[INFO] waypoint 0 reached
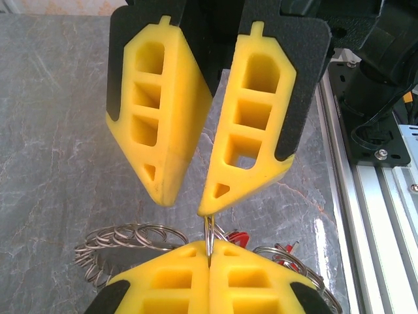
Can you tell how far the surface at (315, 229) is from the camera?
10.8 in
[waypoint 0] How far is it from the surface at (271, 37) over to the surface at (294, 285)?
2.6 in
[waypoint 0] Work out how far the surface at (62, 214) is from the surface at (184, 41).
11.1 in
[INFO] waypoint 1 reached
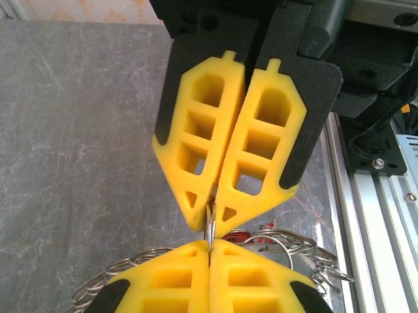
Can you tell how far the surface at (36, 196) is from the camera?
12.7 in
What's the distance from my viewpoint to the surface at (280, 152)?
3.2 in
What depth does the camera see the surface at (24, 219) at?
11.9 in
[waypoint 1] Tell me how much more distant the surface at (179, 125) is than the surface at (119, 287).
1.1 in
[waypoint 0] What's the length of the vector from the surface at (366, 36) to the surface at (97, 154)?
12.8 in
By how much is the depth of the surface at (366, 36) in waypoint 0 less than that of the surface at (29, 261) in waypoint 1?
7.1 in
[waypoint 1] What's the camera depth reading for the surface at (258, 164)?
3.3 in
